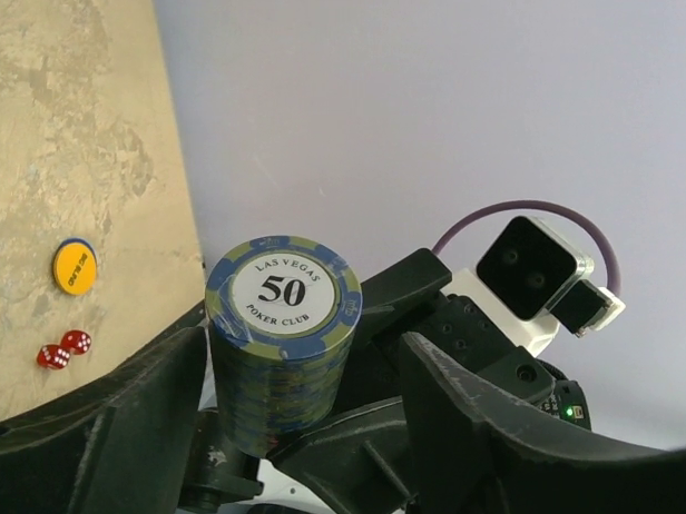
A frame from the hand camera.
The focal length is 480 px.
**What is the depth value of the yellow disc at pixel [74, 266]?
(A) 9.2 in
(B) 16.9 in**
B

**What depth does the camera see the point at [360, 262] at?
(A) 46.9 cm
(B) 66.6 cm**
B

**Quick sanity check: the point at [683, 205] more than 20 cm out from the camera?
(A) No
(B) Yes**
B

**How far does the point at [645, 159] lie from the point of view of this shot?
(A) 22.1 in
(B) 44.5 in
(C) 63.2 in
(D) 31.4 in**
A

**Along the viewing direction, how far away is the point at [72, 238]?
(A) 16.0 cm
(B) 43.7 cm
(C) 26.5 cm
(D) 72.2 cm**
B

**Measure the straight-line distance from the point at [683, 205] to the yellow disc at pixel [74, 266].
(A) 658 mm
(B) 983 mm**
A

